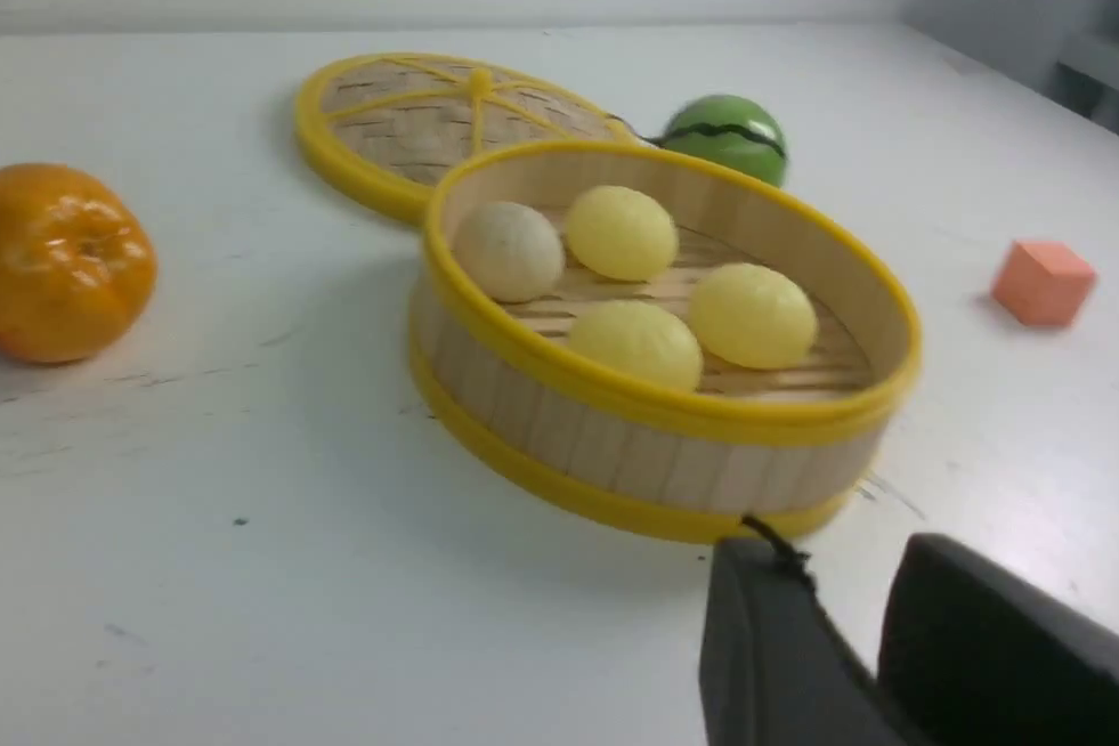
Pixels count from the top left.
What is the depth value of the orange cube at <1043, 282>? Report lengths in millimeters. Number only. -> 574
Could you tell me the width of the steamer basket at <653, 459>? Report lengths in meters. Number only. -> 0.192
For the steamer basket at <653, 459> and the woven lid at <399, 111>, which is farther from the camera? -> woven lid
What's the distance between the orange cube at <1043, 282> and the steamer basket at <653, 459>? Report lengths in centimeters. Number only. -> 32.9
